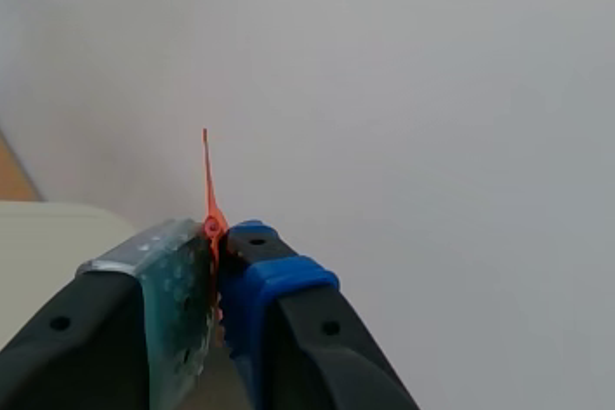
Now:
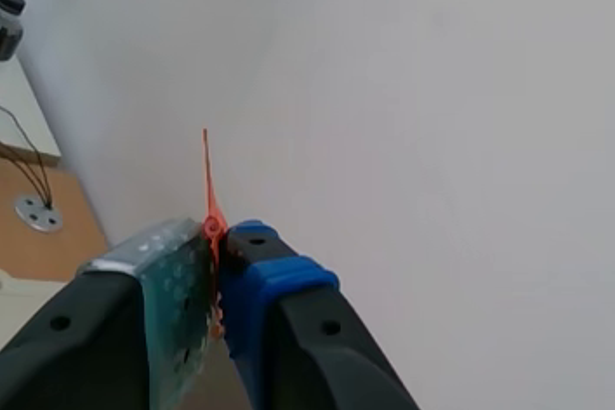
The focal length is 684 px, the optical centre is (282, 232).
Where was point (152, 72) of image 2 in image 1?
out of view
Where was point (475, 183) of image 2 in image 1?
[374, 73]
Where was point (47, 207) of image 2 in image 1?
out of view
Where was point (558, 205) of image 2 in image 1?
[452, 86]
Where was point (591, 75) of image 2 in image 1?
out of view
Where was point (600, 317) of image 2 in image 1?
[495, 187]
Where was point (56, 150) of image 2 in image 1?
out of view
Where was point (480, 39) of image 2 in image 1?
out of view
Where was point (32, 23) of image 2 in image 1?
out of view
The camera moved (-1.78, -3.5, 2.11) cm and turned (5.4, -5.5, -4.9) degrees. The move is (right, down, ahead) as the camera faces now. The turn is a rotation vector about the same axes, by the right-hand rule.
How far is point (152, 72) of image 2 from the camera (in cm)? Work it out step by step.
In image 1: out of view, so can't triangulate
Depth ≈ 100.4 cm
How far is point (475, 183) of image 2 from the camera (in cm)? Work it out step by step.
In image 1: (374, 73)
Lens distortion: small
Without the rotation = (374, 73) rotated by (-5.4, 5.5, 4.9) degrees = (450, 149)
Shift in y = 149 - 183 = -34 px
Pixels from centre = 149 - 232 = -83 px
Depth = (focal length * move down - pixels from centre * move ahead) / shift = (684 * (-3.5) - (-83) * 2.11) / (-34) = (-2394 - (-175.13)) / (-34) = -2218.87 / (-34) = 65.3 cm
